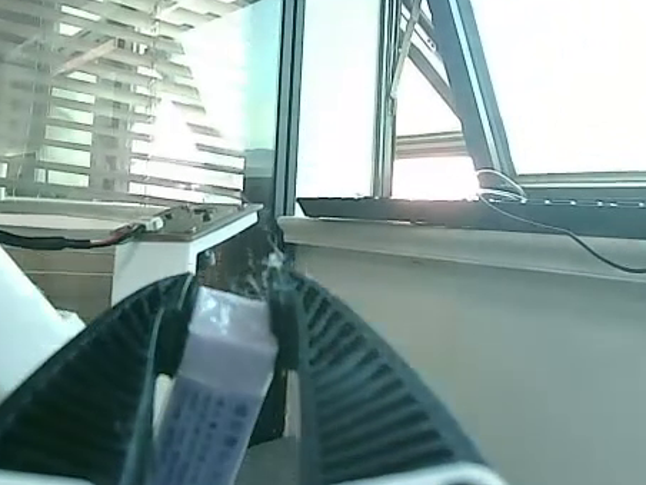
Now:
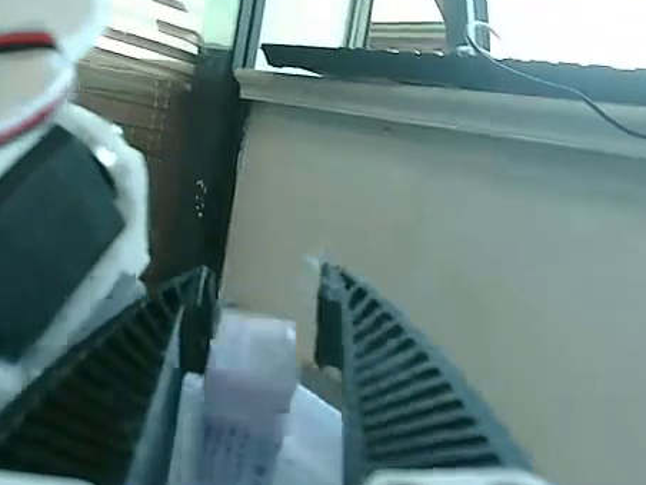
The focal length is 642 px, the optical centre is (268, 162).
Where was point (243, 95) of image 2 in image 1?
[287, 239]
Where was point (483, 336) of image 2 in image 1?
[528, 453]
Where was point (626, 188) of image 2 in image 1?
[625, 308]
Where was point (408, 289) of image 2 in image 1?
[455, 411]
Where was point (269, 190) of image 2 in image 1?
hidden
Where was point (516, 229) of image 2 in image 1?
[540, 350]
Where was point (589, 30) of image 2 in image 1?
[589, 149]
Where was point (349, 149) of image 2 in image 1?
[385, 282]
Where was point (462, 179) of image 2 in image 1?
[486, 306]
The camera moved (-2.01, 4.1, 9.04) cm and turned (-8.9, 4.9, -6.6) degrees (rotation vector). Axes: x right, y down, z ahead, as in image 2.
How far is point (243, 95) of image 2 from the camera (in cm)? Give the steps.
In image 1: (287, 239)
Lens distortion: small
Corrected for the turn = (287, 239) rotated by (8.9, -4.9, 6.6) degrees = (229, 138)
Disparity in y = 138 − 95 = 43 px
Pixels from centre = 138 − 162 = -24 px
Depth = (focal length × move down − pixels from centre × move ahead) ÷ disparity = (642 × 4.1 − (-24) × 9.04) ÷ 43 = (2632.2 − (-216.96)) ÷ 43 = 2849.16 ÷ 43 = 66.3 cm
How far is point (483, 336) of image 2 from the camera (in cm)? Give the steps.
In image 1: (528, 453)
Lens distortion: small
Corrected for the turn = (528, 453) rotated by (8.9, -4.9, 6.6) degrees = (427, 356)
Disparity in x = 427 − 483 = -56 px
Pixels from centre = 427 − 268 = 159 px
Depth = (focal length × move right − pixels from centre × move ahead) ÷ disparity = (642 × (-2.01) − 159 × 9.04) ÷ (-56) = (-1290.42 − 1437.36) ÷ (-56) = -2727.78 ÷ (-56) = 48.7 cm
